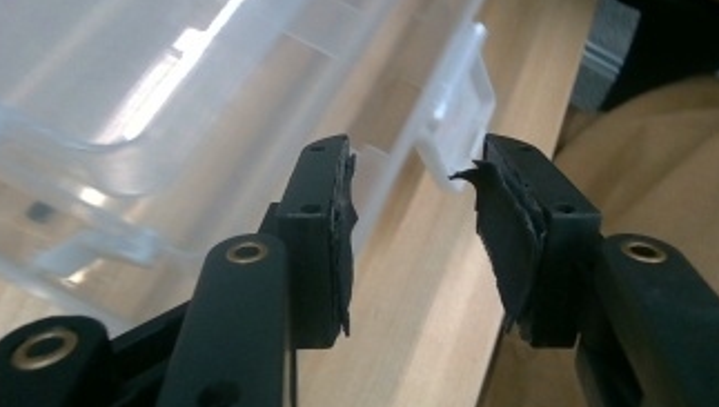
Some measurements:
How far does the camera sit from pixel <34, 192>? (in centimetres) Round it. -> 26cm
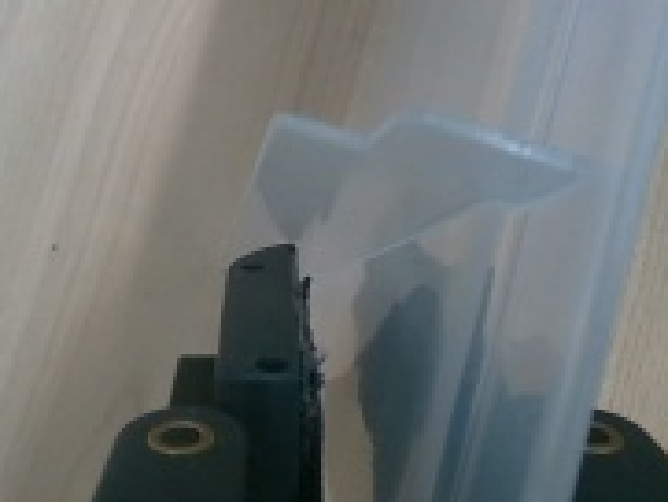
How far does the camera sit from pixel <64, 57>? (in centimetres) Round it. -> 15cm
